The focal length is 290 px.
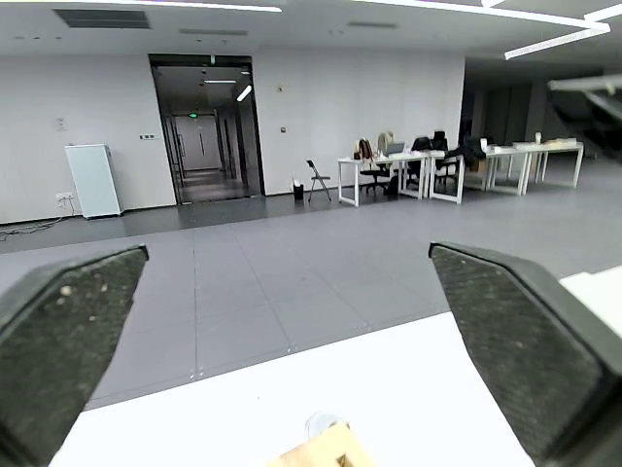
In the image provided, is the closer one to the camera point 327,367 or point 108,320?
point 108,320

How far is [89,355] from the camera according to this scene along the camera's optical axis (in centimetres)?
7.3

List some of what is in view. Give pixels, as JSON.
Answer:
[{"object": "open doorway", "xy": [199, 131]}, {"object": "white cabinet", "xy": [94, 179]}]

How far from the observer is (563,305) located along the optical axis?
5.7cm

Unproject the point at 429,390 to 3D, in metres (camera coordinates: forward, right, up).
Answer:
(0.370, 0.158, -0.187)

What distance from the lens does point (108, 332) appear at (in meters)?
0.08

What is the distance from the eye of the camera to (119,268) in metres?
0.08

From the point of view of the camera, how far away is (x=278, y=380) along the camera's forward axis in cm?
39.0

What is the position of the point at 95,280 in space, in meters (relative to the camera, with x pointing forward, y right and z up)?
(0.072, -0.050, -0.009)

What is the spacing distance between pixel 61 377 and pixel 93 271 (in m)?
0.02

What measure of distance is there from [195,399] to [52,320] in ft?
1.20

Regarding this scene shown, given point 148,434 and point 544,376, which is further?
point 148,434

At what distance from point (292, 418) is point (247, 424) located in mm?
51

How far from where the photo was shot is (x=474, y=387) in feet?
1.21

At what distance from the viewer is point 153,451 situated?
0.31m

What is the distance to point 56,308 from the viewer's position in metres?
0.06

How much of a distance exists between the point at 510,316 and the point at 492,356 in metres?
0.01

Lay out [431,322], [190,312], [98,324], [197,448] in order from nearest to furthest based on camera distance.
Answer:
[98,324]
[197,448]
[431,322]
[190,312]
